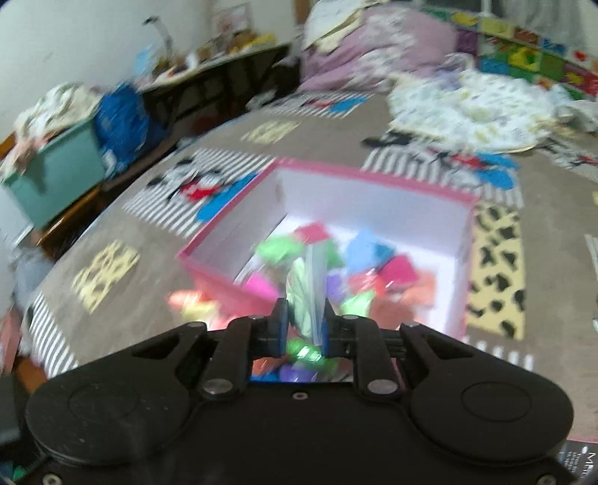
[INFO] camera range to the spot at (x=347, y=415): 4.9 centimetres
[INFO] the spot at (x=422, y=198) camera range: 31.3 centimetres
[INFO] camera depth of the spot at (x=529, y=209): 39.3 centimetres
